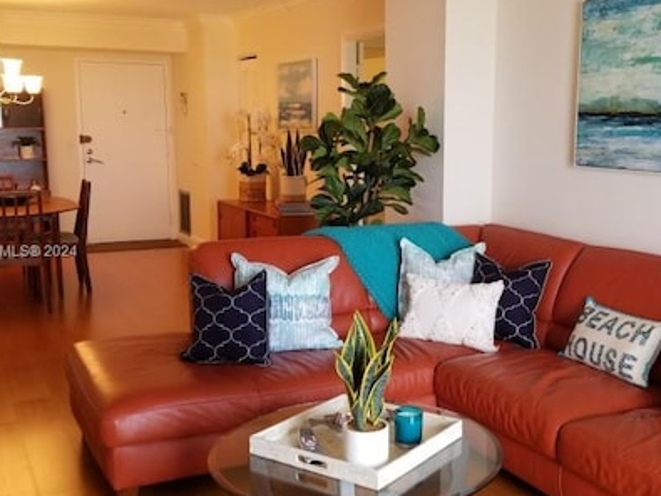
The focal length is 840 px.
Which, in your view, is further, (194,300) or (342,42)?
(342,42)

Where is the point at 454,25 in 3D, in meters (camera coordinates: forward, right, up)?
(4.20, 0.62, 1.12)

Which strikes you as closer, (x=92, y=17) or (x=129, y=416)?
(x=129, y=416)

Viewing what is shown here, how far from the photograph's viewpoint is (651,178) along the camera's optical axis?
11.0 feet

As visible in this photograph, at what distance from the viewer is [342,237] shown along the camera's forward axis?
149 inches

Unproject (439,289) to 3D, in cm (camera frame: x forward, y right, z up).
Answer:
(349, 45, -17)

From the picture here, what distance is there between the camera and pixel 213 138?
798 cm

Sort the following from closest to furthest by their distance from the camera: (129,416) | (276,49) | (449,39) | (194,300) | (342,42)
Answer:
(129,416), (194,300), (449,39), (342,42), (276,49)

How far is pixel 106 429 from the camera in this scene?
2.75 metres

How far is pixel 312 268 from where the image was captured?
11.3 feet

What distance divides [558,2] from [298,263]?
1700 mm

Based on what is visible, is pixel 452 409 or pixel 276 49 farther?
pixel 276 49

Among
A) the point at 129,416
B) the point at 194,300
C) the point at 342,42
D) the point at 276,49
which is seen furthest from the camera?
the point at 276,49

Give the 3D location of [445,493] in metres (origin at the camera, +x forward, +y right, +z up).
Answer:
(1.99, 0.28, -0.58)

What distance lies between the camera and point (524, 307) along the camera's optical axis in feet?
11.2

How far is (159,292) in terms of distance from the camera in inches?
256

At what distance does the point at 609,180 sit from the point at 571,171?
26cm

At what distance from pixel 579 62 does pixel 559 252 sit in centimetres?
86

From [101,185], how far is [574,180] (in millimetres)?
6163

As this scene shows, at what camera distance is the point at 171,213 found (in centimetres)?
918

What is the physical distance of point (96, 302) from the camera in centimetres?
612

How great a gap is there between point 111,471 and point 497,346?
5.08ft

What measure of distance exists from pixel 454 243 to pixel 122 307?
2906mm
